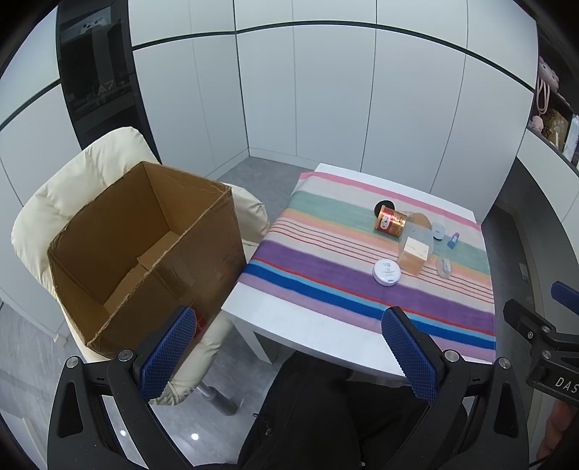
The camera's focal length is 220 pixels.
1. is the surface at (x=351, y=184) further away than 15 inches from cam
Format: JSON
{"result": true}
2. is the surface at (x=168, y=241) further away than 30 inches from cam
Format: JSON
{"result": false}
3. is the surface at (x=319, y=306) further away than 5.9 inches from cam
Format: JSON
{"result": true}
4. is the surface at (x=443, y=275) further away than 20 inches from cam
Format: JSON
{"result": false}
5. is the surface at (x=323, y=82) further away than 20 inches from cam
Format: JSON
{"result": true}
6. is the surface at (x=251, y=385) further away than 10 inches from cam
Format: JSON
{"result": true}
